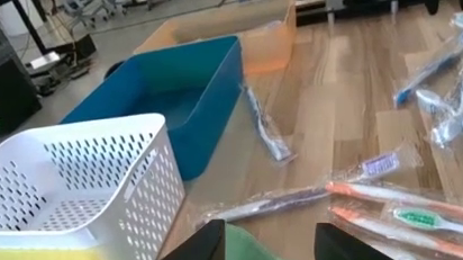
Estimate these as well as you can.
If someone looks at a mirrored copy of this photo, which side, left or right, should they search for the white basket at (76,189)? right
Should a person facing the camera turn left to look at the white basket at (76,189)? no
